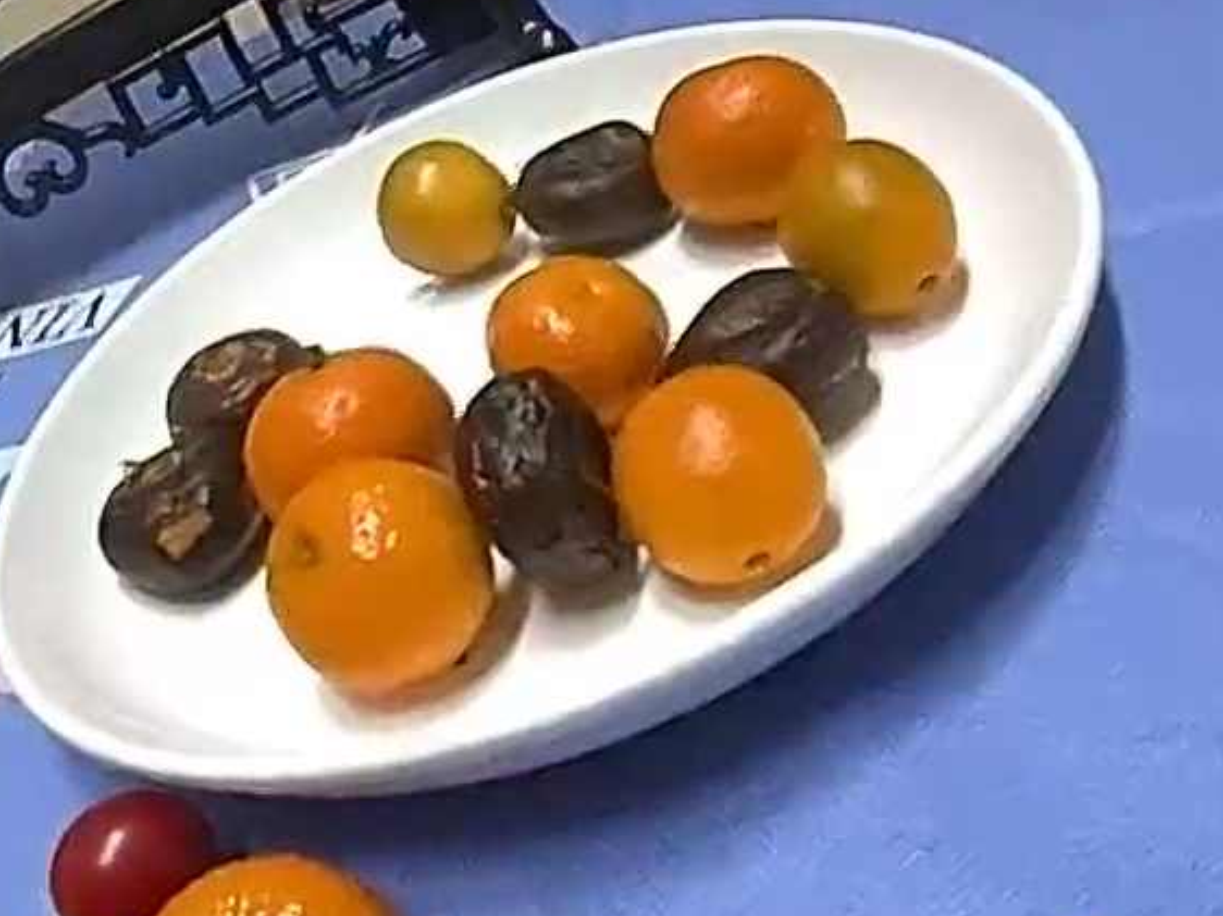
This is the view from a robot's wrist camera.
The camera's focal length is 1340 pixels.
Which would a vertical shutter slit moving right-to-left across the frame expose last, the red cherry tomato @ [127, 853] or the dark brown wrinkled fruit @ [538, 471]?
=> the red cherry tomato
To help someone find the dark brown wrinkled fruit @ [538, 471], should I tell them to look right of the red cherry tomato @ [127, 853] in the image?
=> yes
